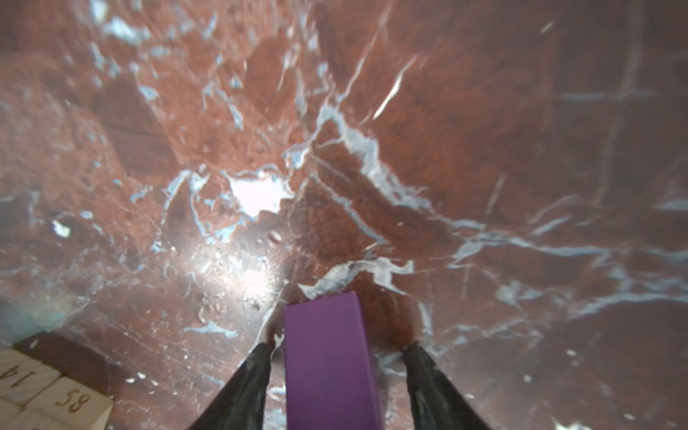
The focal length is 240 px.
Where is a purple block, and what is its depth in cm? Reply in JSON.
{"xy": [330, 375], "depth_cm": 7.7}
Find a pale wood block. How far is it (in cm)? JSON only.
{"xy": [68, 400], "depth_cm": 10.0}
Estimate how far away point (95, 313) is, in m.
0.099
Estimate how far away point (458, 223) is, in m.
0.085
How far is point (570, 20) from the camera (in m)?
0.070
